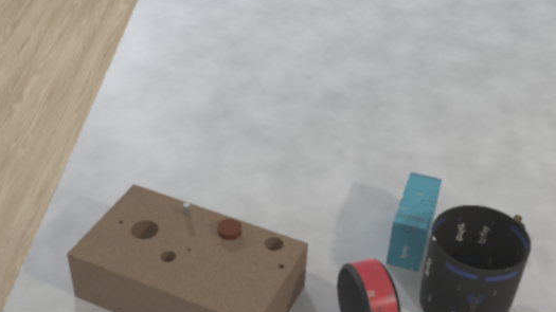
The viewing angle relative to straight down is 53 deg.
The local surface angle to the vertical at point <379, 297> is 55 deg.
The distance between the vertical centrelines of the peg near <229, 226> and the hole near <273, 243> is 4.8 centimeters.
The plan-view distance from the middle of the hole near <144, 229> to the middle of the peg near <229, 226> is 8.8 centimeters.
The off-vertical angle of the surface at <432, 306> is 2 deg.
